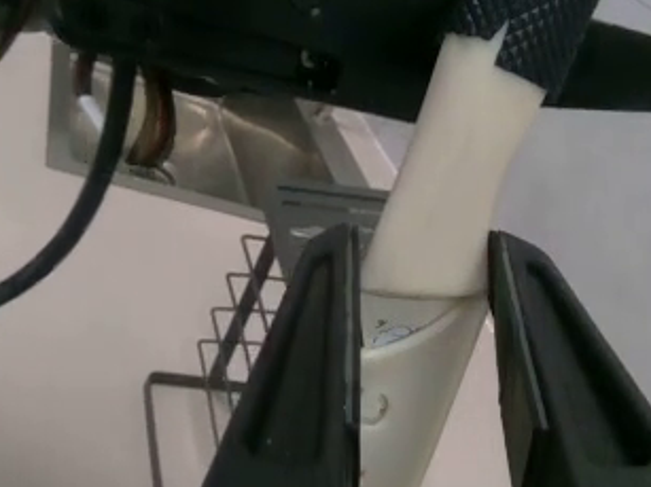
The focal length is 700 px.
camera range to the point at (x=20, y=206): 63.4cm
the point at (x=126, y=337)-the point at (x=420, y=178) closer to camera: The point at (x=420, y=178)
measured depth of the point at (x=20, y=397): 47.4cm
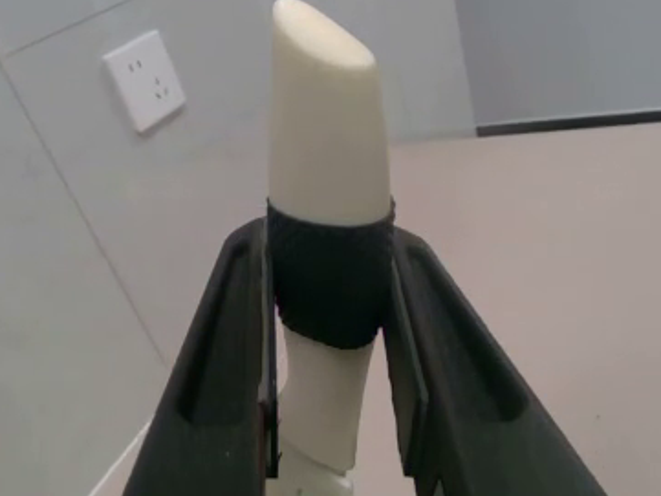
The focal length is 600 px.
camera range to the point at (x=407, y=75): 125.0cm
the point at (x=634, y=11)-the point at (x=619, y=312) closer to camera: The point at (x=619, y=312)
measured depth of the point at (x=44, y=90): 50.4cm
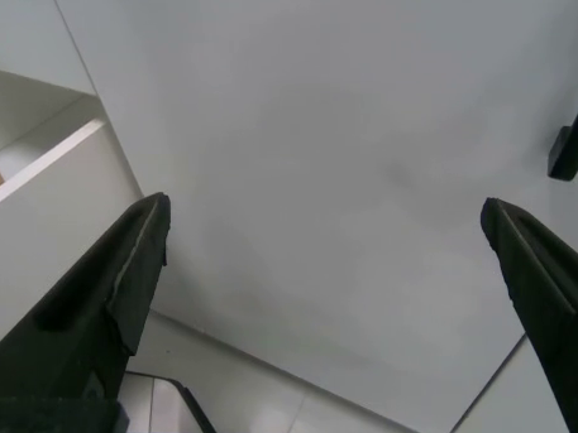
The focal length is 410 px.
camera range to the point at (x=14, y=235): 37.5cm
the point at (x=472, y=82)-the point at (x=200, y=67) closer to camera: The point at (x=472, y=82)
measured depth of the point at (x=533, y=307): 9.8cm
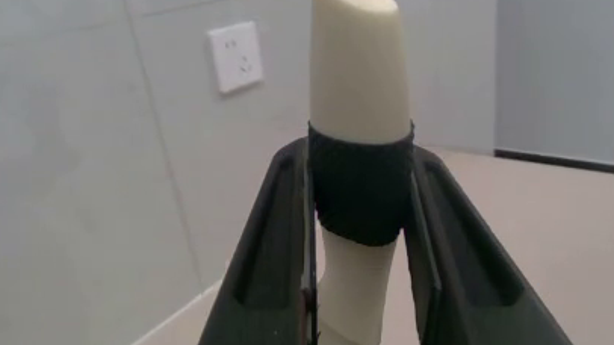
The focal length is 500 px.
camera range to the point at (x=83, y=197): 54.4cm
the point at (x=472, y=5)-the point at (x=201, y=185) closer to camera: The point at (x=201, y=185)
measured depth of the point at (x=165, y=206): 63.0cm
